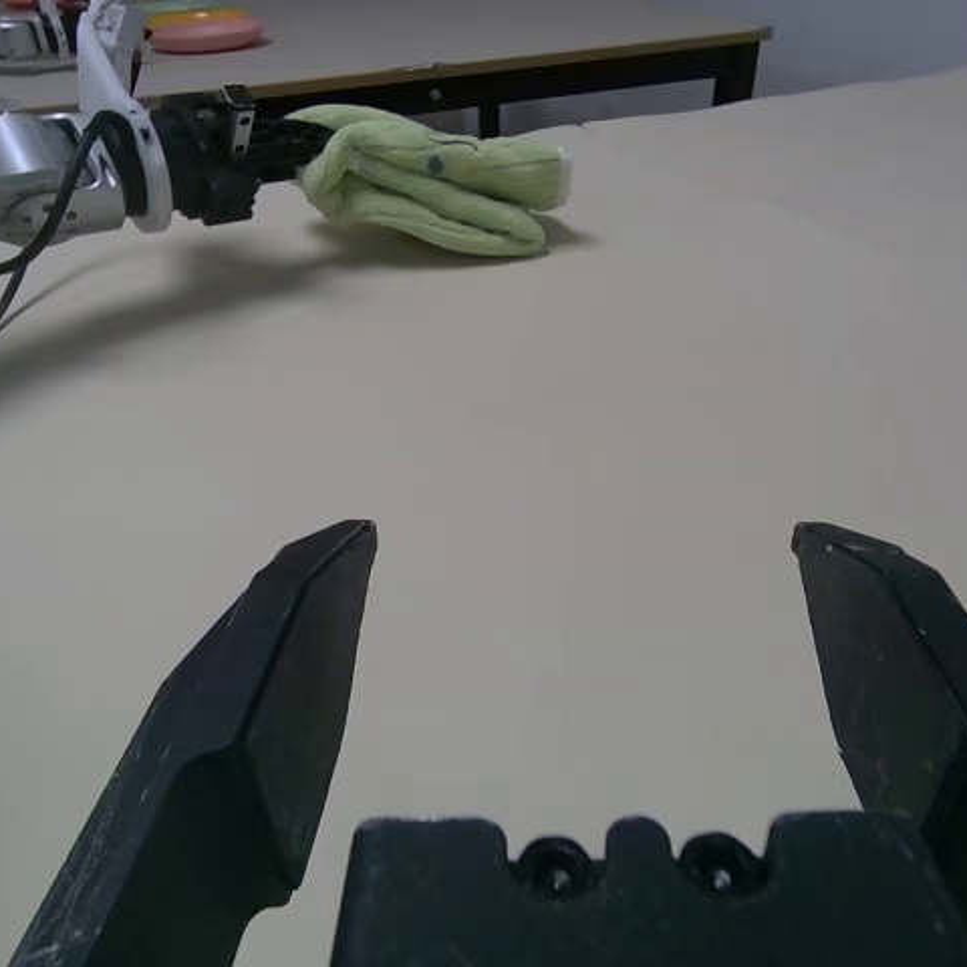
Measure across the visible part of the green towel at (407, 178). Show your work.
Real span ≈ 16.1 cm
Edges: (315, 161), (556, 207)
Apparent span = √((556 - 315)² + (207 - 161)²) = 245 px
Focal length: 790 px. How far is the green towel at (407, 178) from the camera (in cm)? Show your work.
Depth = focal length · real span / apparent span = 790 · 16.1 / 245 = 51.9 cm
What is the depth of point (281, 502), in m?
0.312
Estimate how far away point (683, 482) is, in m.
0.321
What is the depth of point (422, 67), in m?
1.162
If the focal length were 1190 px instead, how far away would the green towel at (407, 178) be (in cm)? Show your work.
Depth = focal length · real span / apparent span = 1190 · 16.1 / 245 = 78.2 cm
